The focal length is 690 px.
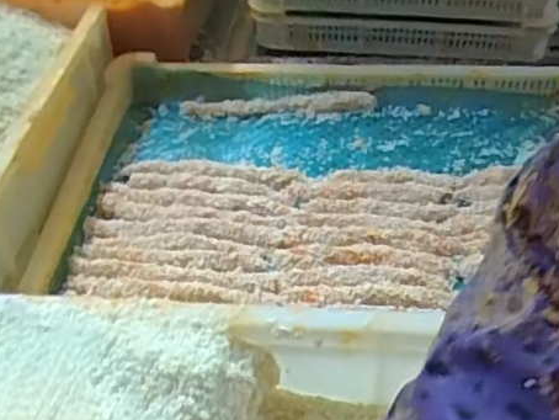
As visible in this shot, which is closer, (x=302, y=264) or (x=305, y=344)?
(x=305, y=344)

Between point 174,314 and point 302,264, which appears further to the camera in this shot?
point 302,264

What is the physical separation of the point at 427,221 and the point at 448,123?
6.29 inches

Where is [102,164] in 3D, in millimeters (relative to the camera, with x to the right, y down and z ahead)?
(-200, -52, 795)

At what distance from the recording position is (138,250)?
689 millimetres

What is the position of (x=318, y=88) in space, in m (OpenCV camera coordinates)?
(0.047, -0.146, 0.821)

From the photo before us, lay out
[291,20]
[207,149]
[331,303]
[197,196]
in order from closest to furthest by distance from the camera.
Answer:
[331,303] → [197,196] → [207,149] → [291,20]

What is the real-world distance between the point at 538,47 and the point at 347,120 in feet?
0.866

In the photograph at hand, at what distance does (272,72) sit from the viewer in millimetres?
838

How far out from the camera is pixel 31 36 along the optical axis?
2.681 ft

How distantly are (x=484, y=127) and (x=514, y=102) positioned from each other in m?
0.053

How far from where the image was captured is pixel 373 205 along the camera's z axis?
68.8 centimetres

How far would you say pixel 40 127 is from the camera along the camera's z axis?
71.3 cm

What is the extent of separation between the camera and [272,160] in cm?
77.0

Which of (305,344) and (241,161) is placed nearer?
(305,344)

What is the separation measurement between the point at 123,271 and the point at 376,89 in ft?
1.175

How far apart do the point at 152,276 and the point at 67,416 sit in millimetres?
229

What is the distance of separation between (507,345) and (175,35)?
0.785m

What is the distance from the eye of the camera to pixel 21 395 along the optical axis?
0.460 m

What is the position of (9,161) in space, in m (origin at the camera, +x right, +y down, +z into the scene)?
(-0.251, -0.045, 0.658)

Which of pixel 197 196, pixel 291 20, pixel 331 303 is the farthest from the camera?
pixel 291 20

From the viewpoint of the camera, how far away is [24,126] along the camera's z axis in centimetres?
69.4

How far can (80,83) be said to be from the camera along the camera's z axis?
0.801 metres
